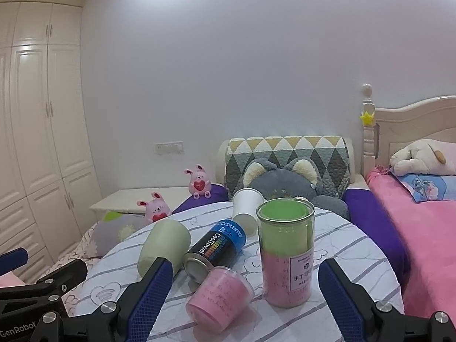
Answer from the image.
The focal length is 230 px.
**Suppose one were moved onto the camera's line of sight to the other, both keeping their distances. Which of the pink cup @ (225, 293) or the white paper cup @ (247, 200) would do the blocking?**
the pink cup

**If the picture loses rows of pixels from its bottom, does the pink cup @ (225, 293) outlast the white paper cup @ (247, 200)?**
no

**If someone viewed this photo upside down, would the white paper cup @ (247, 200) look lower than the pink cup @ (225, 293) to them?**
yes

